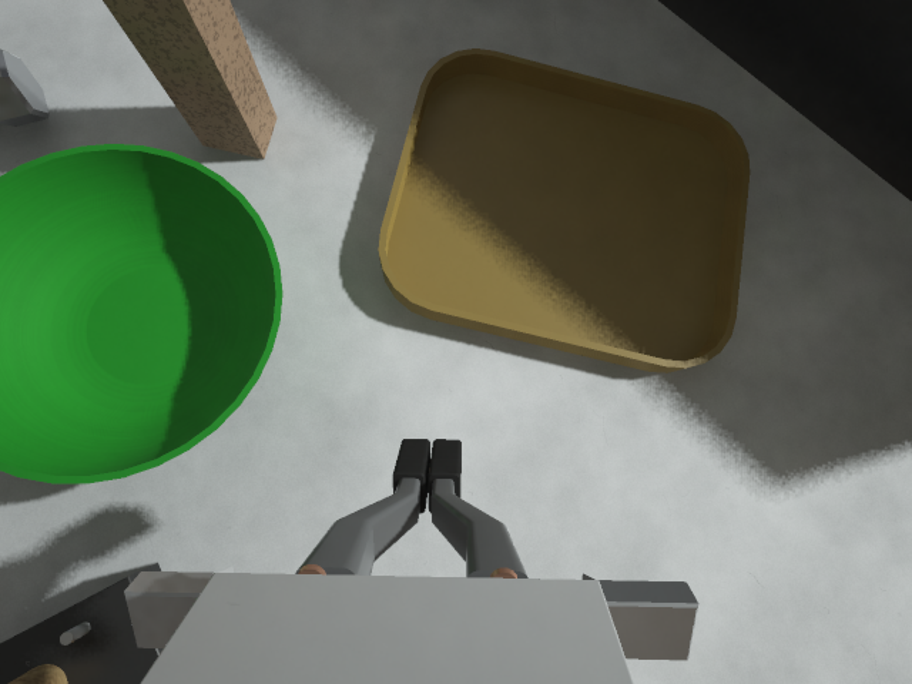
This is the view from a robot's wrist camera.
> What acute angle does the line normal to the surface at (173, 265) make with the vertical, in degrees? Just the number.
4
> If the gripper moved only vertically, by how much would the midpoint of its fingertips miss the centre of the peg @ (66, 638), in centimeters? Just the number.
15.3
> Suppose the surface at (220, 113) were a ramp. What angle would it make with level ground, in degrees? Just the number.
90
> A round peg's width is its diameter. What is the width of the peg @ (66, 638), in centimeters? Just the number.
0.5
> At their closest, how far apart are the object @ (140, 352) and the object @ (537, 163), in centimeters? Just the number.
5.1
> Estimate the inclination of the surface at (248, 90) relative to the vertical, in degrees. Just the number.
0
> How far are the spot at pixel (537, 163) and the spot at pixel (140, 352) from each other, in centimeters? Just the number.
23.7
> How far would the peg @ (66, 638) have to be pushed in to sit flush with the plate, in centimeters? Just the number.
1.1
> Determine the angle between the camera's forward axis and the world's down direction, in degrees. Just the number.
13
